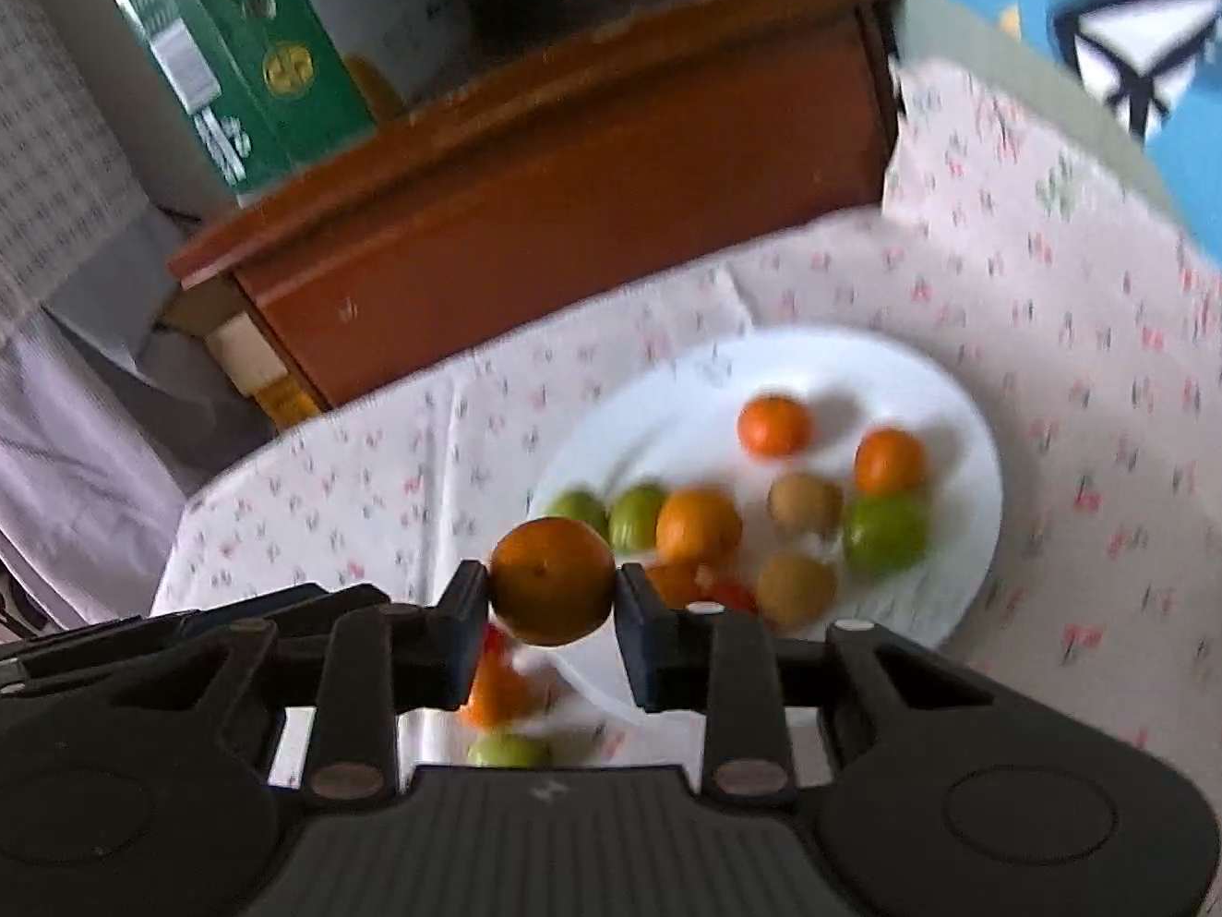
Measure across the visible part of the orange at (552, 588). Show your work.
Actual span ≈ 2.7 cm
Opposite edges: (552, 517), (552, 645)
Span in the image = 645 − 517 = 128 px
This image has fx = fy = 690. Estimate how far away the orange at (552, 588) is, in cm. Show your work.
Depth = focal length × actual span / span in the image = 690 × 2.7 / 128 = 14.6 cm
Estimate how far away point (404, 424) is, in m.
0.444
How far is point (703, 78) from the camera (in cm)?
34.8
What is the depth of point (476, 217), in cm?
40.4
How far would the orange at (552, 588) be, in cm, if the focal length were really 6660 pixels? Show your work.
Depth = focal length × actual span / span in the image = 6660 × 2.7 / 128 = 140.5 cm
